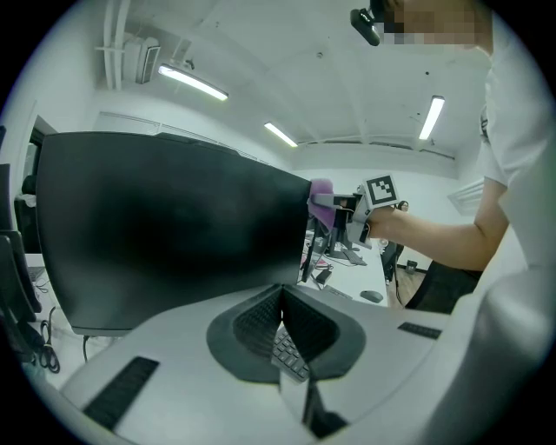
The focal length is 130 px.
Question: How far do you reckon the spot at 379,245 is from the point at 322,213?
Answer: 185.8 centimetres

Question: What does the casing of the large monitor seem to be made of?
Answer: It seems to be made of black plastic.

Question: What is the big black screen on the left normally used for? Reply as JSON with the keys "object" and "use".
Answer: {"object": "monitor", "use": "showing images and text from a computer"}

Question: What depth does the camera see the point at 322,213 at?
Answer: 32.3 centimetres

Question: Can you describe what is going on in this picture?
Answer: A person in a white top is standing at a white desk in an office, with one arm reaching out and a device with a square black-and-white marker at the hand. Something purple is held up beside the edge of a large black monitor. Long lights hang from the white ceiling, and dark gripper jaws are visible at the bottom of the view.

Question: checking depth order, the spot at 351,129 or the spot at 343,288 nearer the camera?
Answer: the spot at 343,288

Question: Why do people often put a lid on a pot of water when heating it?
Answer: So it boils faster

Question: Which is the closer of the two, the spot at 362,278 or the spot at 246,210?
Answer: the spot at 246,210

